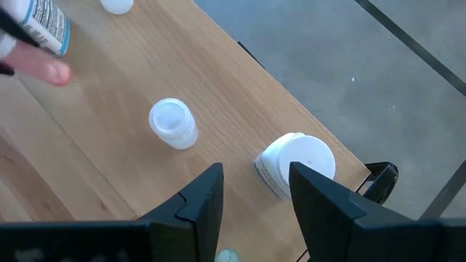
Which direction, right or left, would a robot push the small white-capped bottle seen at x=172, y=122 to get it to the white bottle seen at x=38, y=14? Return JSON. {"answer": "left"}
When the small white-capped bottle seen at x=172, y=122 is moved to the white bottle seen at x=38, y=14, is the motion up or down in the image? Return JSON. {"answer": "up"}
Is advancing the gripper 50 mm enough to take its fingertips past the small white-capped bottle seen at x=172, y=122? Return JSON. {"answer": false}
